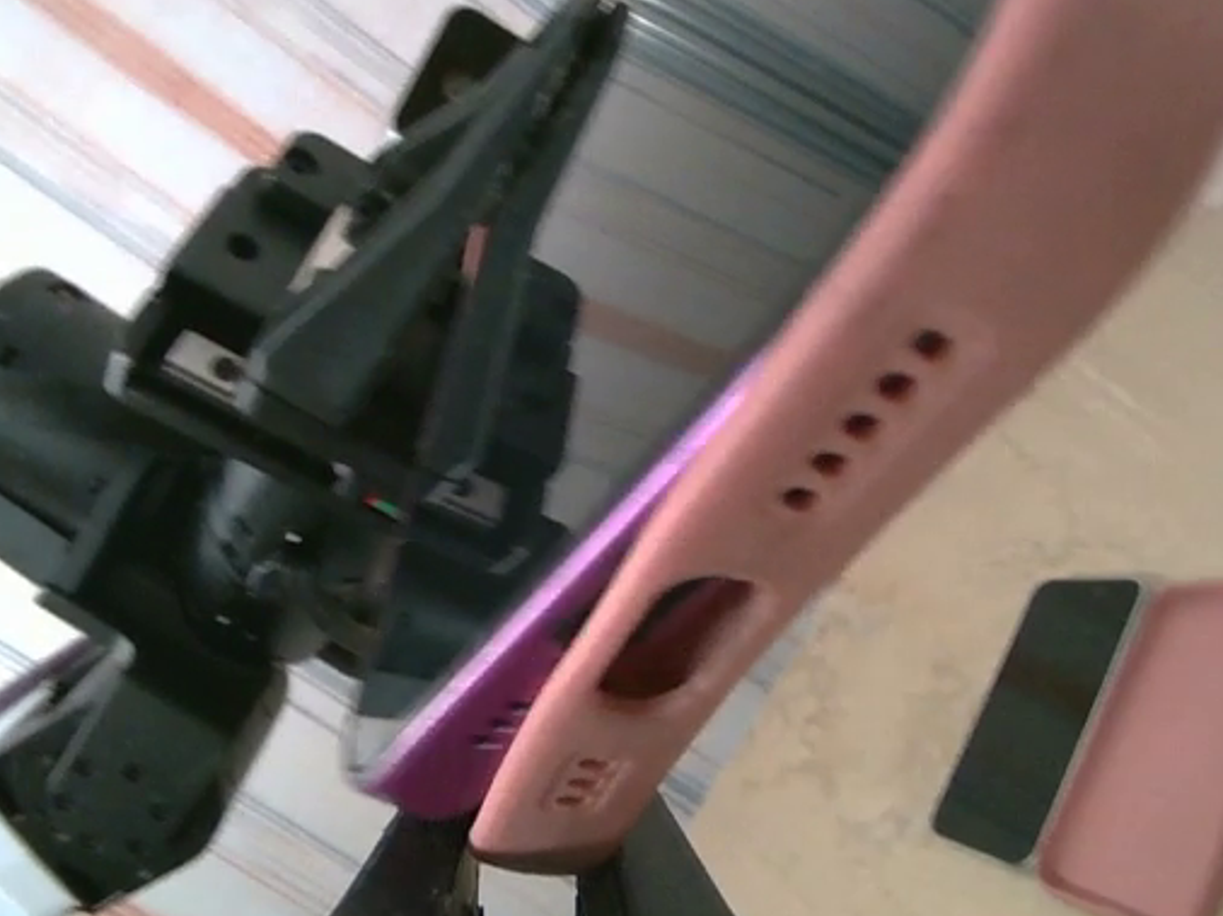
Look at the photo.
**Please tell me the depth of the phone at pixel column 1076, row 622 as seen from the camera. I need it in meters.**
I'd estimate 0.464 m.

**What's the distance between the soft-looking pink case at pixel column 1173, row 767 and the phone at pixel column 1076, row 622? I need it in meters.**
The distance is about 0.097 m.

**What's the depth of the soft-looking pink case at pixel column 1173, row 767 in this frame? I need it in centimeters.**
37.8 cm or so.

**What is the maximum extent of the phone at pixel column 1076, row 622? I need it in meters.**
My estimate is 0.143 m.

